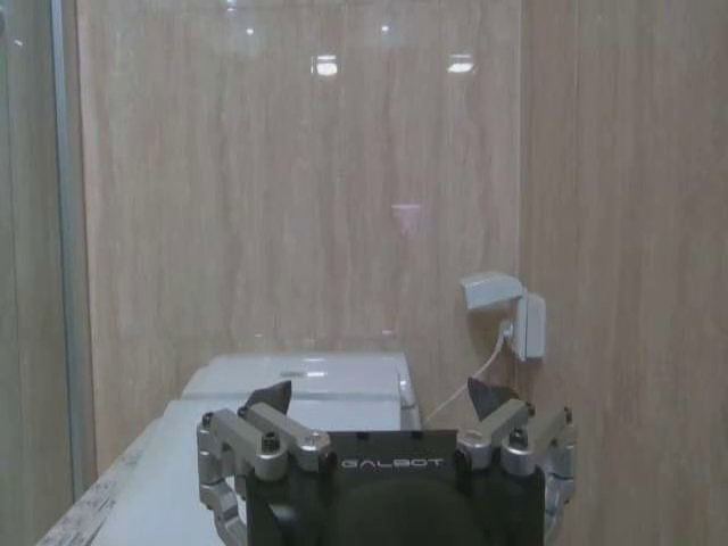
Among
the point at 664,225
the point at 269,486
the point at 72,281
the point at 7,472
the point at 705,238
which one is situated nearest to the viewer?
the point at 269,486

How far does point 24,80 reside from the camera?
0.81 metres

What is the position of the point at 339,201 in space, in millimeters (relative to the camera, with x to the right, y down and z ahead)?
(-68, -139, 885)

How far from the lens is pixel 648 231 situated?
17.41 inches

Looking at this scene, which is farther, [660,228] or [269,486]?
[660,228]

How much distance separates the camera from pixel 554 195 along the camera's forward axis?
68.8cm

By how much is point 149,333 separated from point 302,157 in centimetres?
51.3

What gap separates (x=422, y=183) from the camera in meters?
0.87

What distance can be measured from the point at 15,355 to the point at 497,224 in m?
1.10

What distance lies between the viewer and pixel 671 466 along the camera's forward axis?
0.40 m

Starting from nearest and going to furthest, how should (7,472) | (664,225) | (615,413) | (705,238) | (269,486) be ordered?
(269,486), (705,238), (664,225), (615,413), (7,472)

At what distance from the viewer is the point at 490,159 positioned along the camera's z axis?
2.819ft

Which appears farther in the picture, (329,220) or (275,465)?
(329,220)

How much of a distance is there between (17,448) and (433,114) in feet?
3.60

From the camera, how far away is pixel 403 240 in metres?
0.89

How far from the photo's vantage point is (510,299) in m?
0.75

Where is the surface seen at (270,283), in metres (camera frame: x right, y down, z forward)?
(-0.242, 0.008, 0.909)

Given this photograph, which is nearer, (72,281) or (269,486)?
(269,486)

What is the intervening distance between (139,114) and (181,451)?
67.0 cm

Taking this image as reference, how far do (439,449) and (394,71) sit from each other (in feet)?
2.71

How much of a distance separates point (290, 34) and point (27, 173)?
0.64m

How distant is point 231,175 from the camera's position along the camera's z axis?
89.1cm

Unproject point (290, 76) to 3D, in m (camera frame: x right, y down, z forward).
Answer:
(-0.181, -0.355, 0.859)
